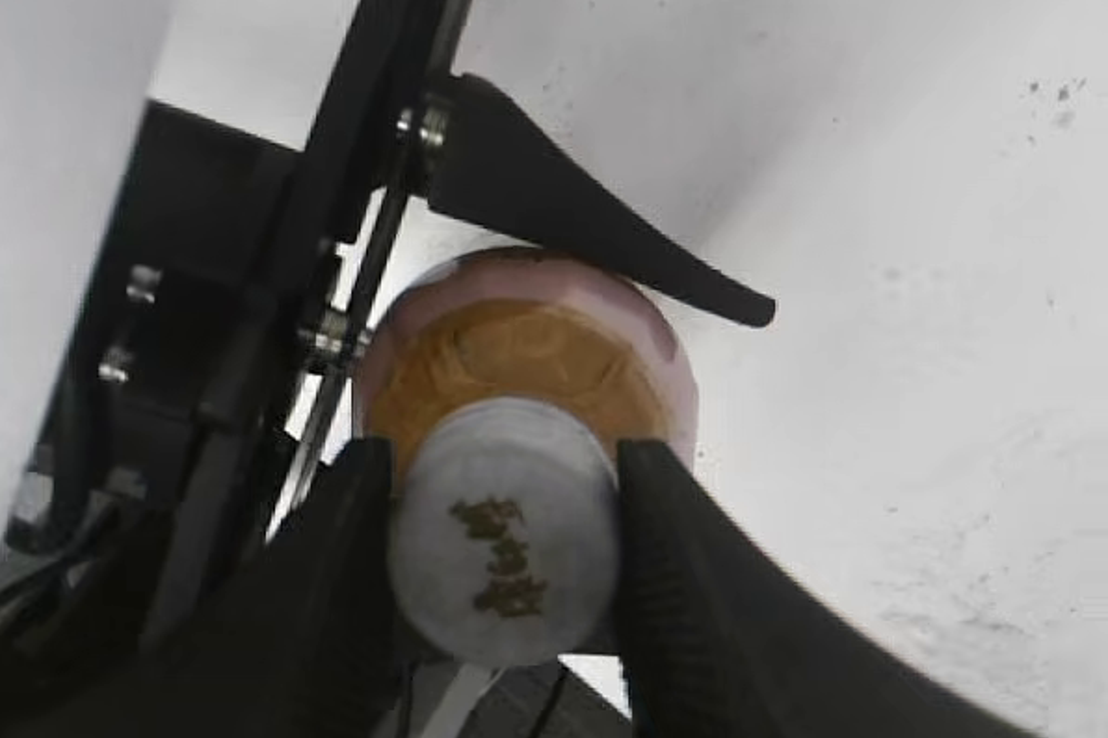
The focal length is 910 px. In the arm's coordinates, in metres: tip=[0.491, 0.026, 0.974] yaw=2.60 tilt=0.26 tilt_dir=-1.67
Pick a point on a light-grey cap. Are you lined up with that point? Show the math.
Light-grey cap: at (499, 534)
Where the gripper would land: (508, 509)
Error right in the picture ≈ 0.001 m
Error up in the picture ≈ 0.004 m
Picture right, in the arm's axes = (cos(yaw), sin(yaw)) = (cos(2.60), sin(2.60)) = (-0.857, 0.516)
Picture up, in the arm's axes = (-sin(yaw), cos(yaw)) = (-0.516, -0.857)
Move = error right × picture right + error up × picture up = 0.001 × (-0.857, 0.516) + 0.004 × (-0.516, -0.857) = (-0.003, -0.003) m
Target = tip + move = (0.491, 0.026) + (-0.003, -0.003) = (0.488, 0.023) m
Distance to move = √((-0.003)² + (-0.003)²) = 0.004 m
Lined up (within 0.02 m)? 0.004 < 0.02, so yes
